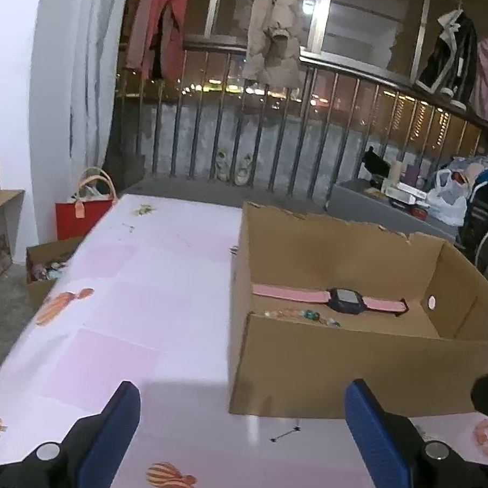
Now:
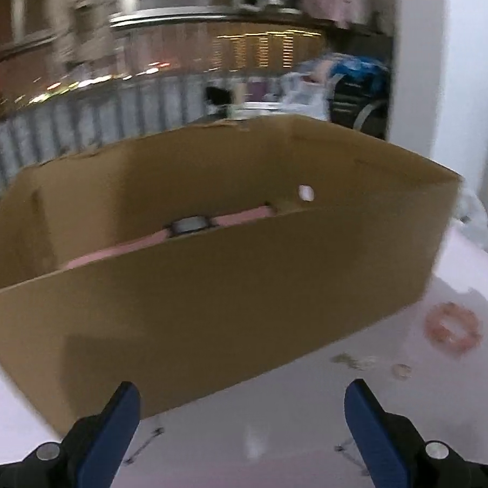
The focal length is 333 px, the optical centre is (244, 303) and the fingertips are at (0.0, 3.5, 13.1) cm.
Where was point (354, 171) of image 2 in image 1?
[470, 306]
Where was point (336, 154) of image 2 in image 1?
[463, 287]
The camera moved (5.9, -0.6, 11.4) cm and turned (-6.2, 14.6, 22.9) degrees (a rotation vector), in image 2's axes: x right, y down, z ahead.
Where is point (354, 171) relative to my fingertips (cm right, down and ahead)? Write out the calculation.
Match in image 1: (470, 306)
Lens distortion: too large to triangulate
Estimated depth ≈ 28.7 cm
Right of the camera ≈ 10.5 cm
Down from the camera ≈ -12.5 cm
Offset = (right, down, depth) − fingertips = (10.5, -12.5, 28.7) − (0.0, 3.5, 13.1) = (10.5, -16.0, 15.6) cm
Between the fingers? no
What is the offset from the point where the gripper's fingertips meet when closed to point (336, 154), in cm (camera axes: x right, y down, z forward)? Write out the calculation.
Match in image 1: (463, 287)
Lens distortion: too large to triangulate
Estimated depth ≈ 29.9 cm
Right of the camera ≈ 9.1 cm
Down from the camera ≈ -14.8 cm
Offset = (right, down, depth) − fingertips = (9.1, -14.8, 29.9) − (0.0, 3.5, 13.1) = (9.1, -18.3, 16.8) cm
Between the fingers? no
